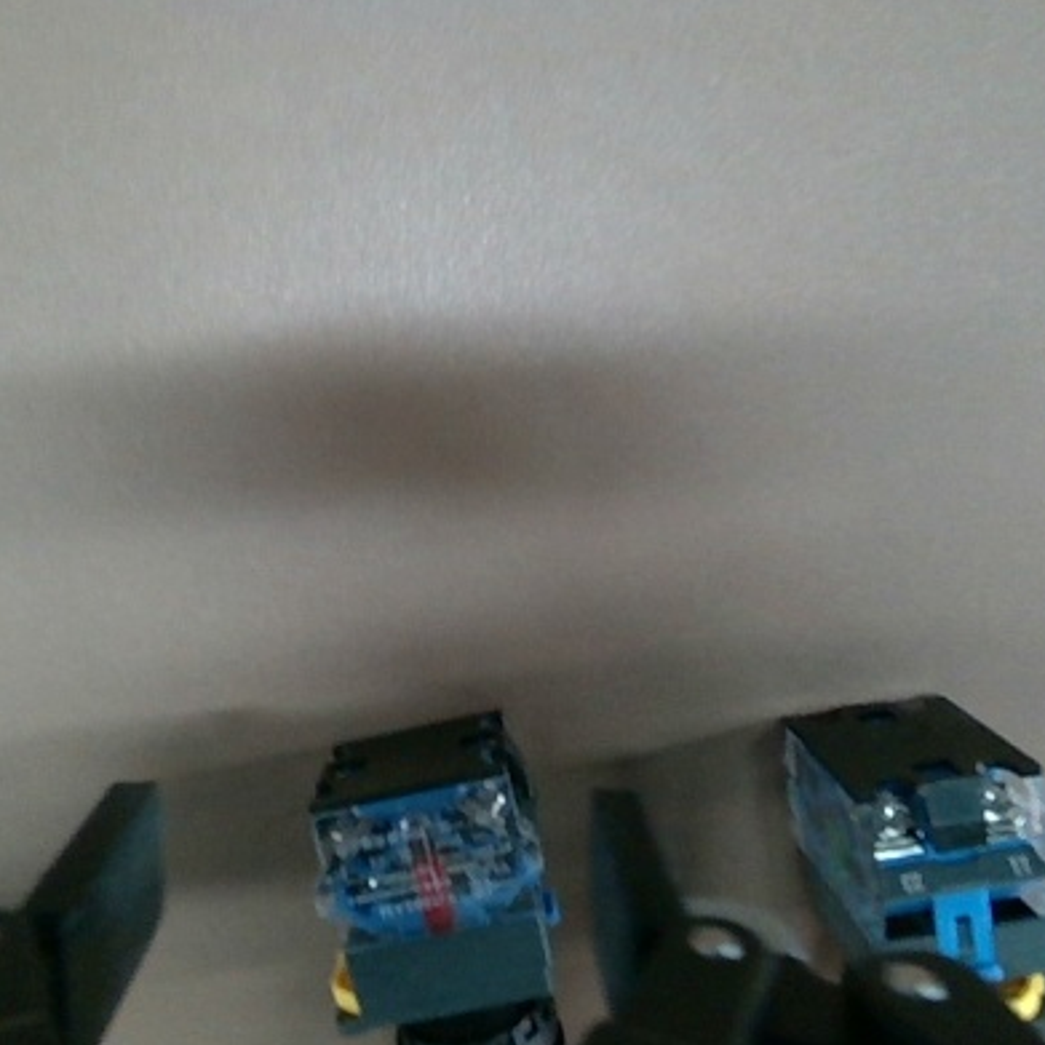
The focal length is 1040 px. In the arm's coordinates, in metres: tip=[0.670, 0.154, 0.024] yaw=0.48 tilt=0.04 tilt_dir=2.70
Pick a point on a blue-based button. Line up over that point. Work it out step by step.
Blue-based button: pixel (426, 867)
Spot straight below the gripper: (382, 837)
Gap right in the image ≈ 0.007 m
Gap up in the image ≈ -0.004 m
Image right, in the arm's axes = (cos(yaw), sin(yaw)) = (cos(0.48), sin(0.48)) = (0.887, 0.462)
Image up, in the arm's axes = (-sin(yaw), cos(yaw)) = (-0.462, 0.887)
Move = gap right × image right + gap up × image up = 0.007 × (0.887, 0.462) + (-0.004) × (-0.462, 0.887) = (0.008, 0.000) m
Goal = tip + move = (0.670, 0.154) + (0.008, 0.000) = (0.678, 0.154) m
Length of the move = √(0.008² + 0.000²) = 0.008 m
Lined up before the move (within 0.02 m)? 0.008 < 0.02, so yes
